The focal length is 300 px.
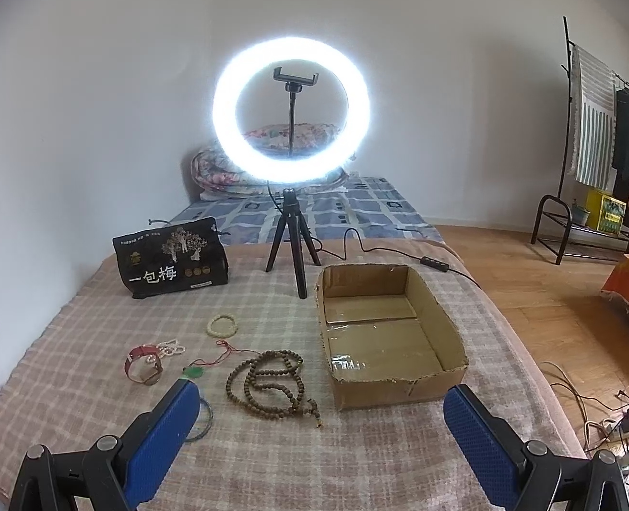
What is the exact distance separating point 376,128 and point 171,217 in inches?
50.11

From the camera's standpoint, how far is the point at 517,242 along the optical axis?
1.656 m

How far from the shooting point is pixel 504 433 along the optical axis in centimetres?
6.1

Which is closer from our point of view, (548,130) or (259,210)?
(259,210)

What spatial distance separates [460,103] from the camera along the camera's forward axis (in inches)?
60.80

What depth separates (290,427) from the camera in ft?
0.977

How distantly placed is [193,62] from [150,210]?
88.6cm

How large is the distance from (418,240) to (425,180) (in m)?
1.185

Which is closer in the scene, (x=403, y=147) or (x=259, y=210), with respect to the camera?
(x=259, y=210)

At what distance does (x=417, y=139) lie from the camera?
66.44 inches

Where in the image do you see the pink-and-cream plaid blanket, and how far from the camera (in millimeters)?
(307, 481), 233 millimeters

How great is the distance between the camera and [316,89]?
155.7 cm

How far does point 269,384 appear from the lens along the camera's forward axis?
34.8cm

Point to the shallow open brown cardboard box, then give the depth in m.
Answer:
(386, 337), 0.429 m

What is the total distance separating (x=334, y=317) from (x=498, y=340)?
282mm

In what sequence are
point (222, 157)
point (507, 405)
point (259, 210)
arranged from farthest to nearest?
point (222, 157)
point (259, 210)
point (507, 405)

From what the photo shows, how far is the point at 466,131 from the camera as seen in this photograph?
1622 millimetres

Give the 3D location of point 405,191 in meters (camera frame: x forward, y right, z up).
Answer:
(1.838, 0.585, 0.431)

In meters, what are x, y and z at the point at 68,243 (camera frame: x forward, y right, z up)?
(0.564, -0.629, 0.058)
